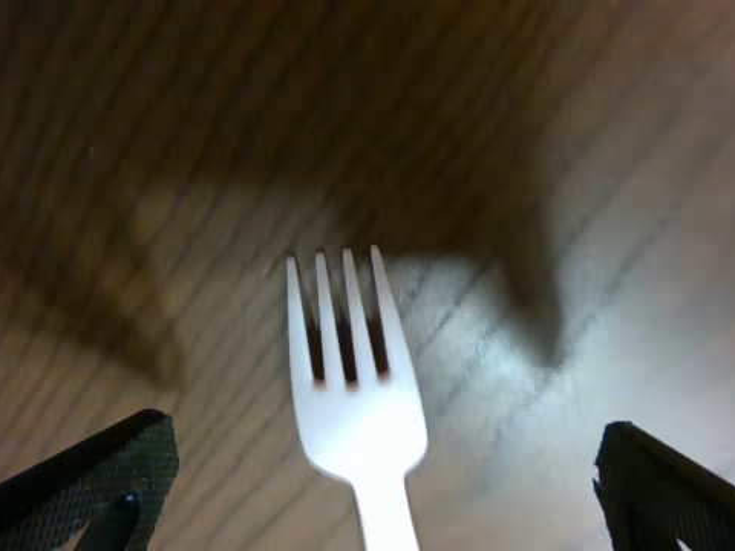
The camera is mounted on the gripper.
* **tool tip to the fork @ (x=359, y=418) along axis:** 1 centimetre
